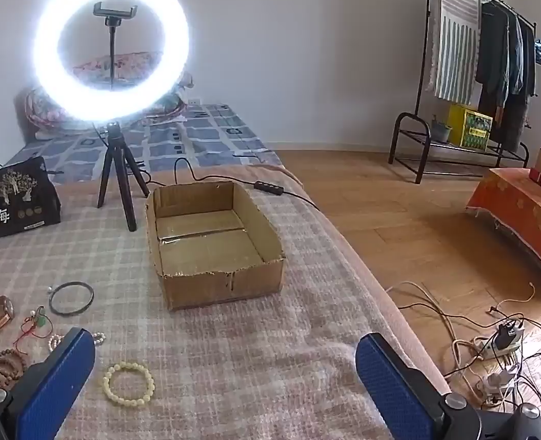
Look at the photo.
Query: Of the two, the point at x=369, y=315 and the point at x=312, y=251, which is closest to the camera?
Result: Comparing how far the point at x=369, y=315 and the point at x=312, y=251 are from the camera, the nearer is the point at x=369, y=315.
Query: Depth to the point at x=288, y=75, please.
Result: Judging by eye, the point at x=288, y=75 is 6.0 ft from the camera.
Query: I'd like to know which is nearer the camera: the point at x=387, y=95 or the point at x=281, y=13.
Result: In the depth comparison of the point at x=387, y=95 and the point at x=281, y=13, the closer one is the point at x=281, y=13.
Query: The point at x=453, y=196 is how far from the camera?
Result: The range from the camera to the point at x=453, y=196 is 5.7 ft.
